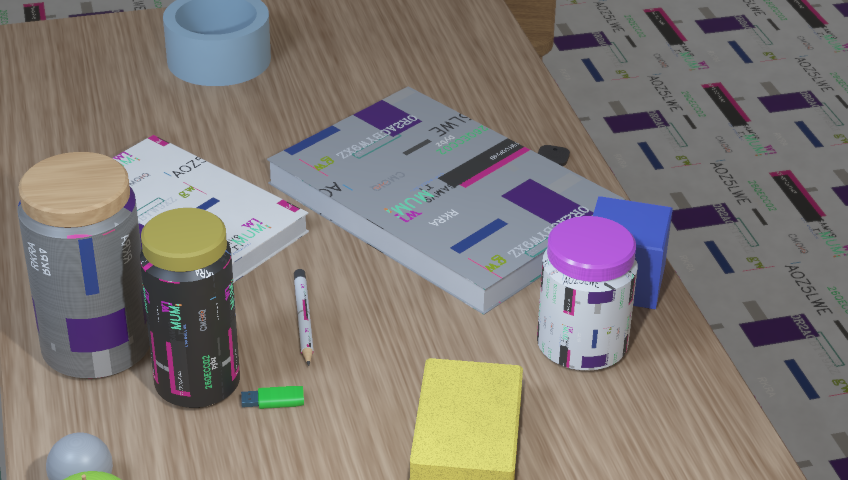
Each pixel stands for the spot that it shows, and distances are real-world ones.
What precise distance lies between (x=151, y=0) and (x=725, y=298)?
1.478m

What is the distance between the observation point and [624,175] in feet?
9.508

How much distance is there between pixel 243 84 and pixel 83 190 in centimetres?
42.3

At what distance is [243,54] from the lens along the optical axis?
4.787 ft

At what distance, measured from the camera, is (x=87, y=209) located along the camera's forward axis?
3.454 ft

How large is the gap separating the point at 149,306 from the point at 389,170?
309 mm

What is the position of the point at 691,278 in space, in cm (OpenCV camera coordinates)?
(44.8, 6.4, 265.3)

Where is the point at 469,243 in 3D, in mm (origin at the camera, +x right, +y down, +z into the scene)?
(35, 3, 1236)

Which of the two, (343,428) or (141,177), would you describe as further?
(141,177)

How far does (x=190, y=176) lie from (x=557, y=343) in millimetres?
361

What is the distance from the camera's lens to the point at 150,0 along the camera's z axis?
341.1cm

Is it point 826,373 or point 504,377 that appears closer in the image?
point 504,377

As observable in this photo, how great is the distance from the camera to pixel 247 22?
4.974 ft

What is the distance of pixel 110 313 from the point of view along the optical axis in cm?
110.4

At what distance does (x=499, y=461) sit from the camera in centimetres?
103.3

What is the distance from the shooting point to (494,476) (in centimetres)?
103.2
